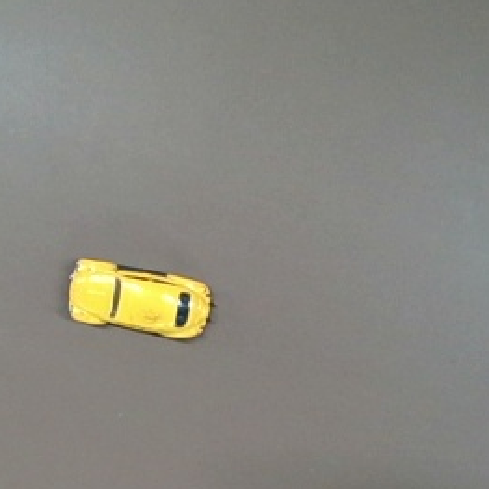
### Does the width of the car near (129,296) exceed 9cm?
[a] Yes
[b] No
b

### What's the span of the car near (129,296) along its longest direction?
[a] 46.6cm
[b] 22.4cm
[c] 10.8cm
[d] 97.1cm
c

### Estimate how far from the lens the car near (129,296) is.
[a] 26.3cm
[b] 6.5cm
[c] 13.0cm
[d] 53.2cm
d

